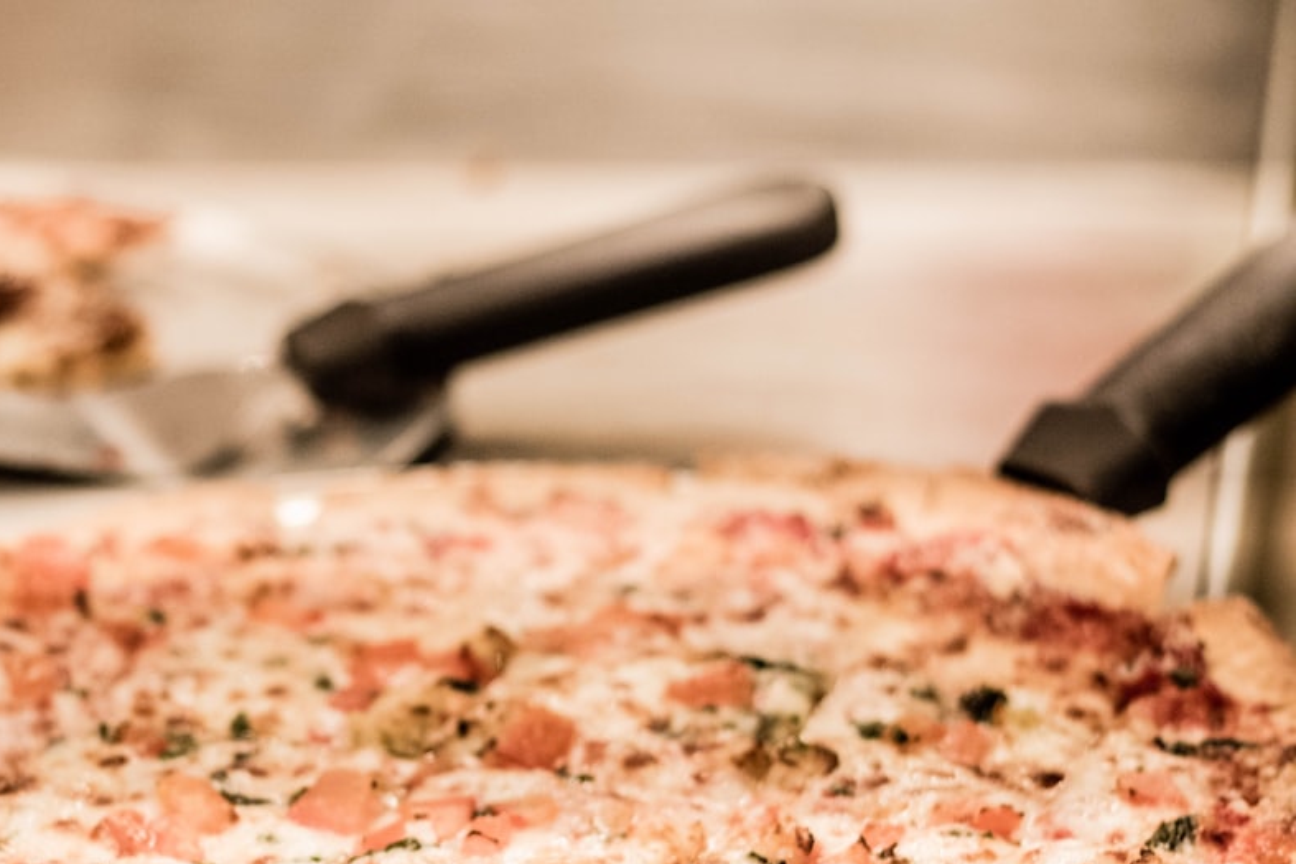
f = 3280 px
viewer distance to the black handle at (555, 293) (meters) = 0.890
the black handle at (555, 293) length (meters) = 0.153
